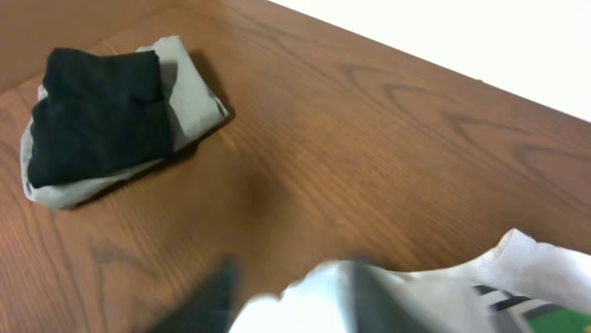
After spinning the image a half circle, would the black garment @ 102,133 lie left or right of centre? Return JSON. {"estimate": "right"}
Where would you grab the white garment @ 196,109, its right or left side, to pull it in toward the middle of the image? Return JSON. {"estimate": "right"}
